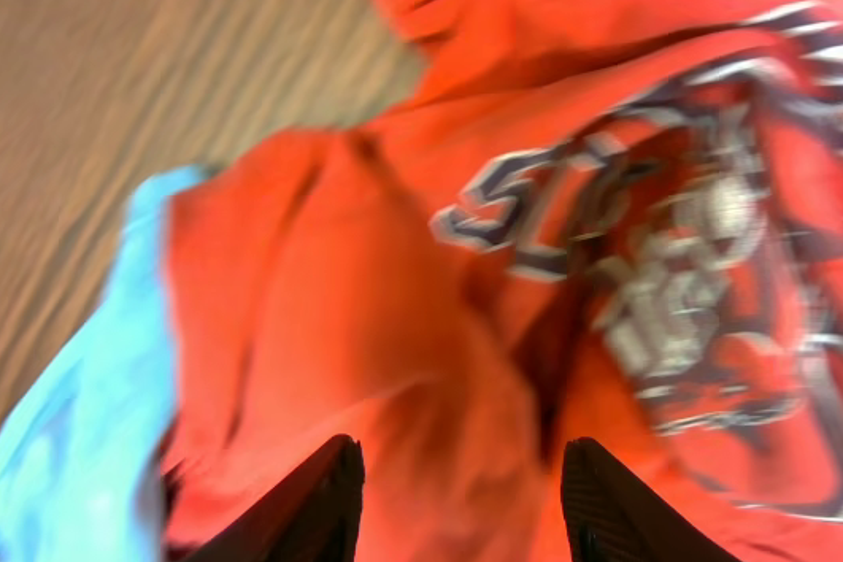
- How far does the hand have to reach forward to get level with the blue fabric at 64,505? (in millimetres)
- The fingertips would draw level with the blue fabric at 64,505 after a forward move of 44 millimetres.
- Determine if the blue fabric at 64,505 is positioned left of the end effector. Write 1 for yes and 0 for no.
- 1
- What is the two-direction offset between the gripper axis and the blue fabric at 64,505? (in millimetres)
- In the tool frame, pointing the fingers straight at the blue fabric at 64,505 calls for a shift of 126 millimetres to the left and 62 millimetres down.
